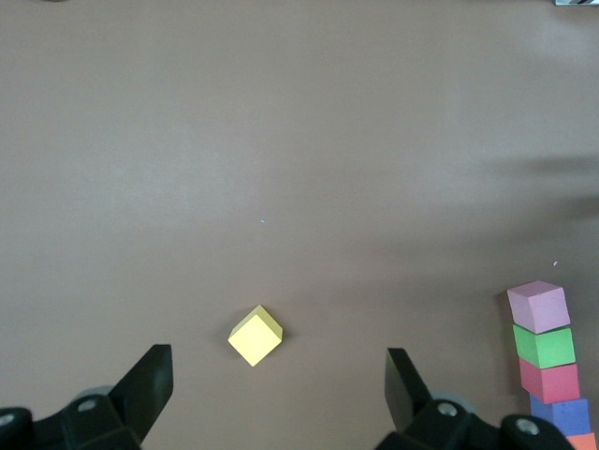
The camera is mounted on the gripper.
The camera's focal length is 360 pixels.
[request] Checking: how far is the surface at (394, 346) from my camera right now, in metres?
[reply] 0.646
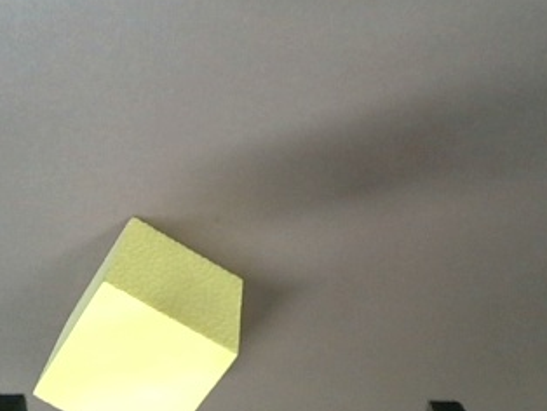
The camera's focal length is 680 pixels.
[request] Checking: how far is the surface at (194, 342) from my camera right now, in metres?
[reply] 0.265
